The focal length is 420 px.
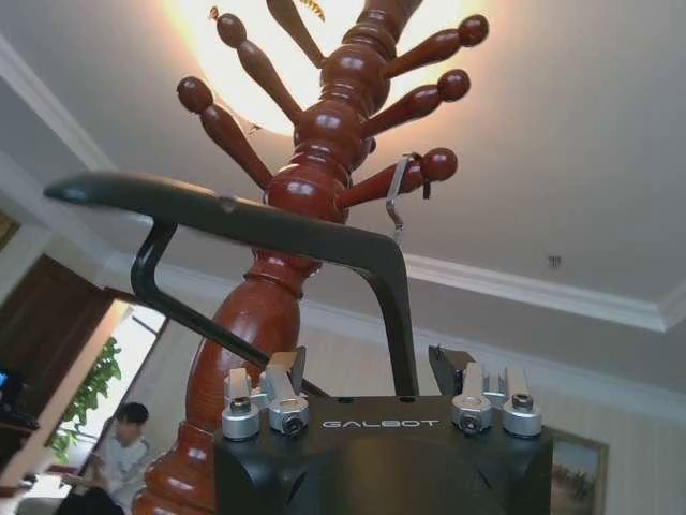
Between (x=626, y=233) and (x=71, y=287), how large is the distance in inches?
178.68

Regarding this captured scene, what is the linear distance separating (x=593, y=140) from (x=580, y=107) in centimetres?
17.6

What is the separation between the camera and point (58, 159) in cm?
311.0

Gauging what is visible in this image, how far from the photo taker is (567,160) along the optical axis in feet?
5.998

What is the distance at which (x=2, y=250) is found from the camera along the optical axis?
3.856 metres

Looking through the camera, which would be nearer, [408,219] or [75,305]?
[408,219]

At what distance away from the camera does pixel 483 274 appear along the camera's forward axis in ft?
9.243

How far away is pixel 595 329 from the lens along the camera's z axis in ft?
9.088

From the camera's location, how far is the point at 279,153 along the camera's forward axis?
2.403 meters

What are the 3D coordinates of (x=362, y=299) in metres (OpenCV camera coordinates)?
(0.148, 0.311, 3.594)

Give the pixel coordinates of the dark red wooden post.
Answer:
(306, 191)

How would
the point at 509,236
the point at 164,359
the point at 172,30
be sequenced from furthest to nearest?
the point at 164,359 → the point at 509,236 → the point at 172,30

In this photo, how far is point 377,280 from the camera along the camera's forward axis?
12.27 inches

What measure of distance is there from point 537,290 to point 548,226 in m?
0.637

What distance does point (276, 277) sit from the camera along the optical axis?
0.378 metres

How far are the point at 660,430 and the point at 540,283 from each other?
1596 millimetres

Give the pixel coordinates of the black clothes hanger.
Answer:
(237, 220)

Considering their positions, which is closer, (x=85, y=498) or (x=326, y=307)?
(x=85, y=498)

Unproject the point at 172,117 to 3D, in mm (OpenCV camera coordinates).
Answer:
(-1005, -844, 2442)
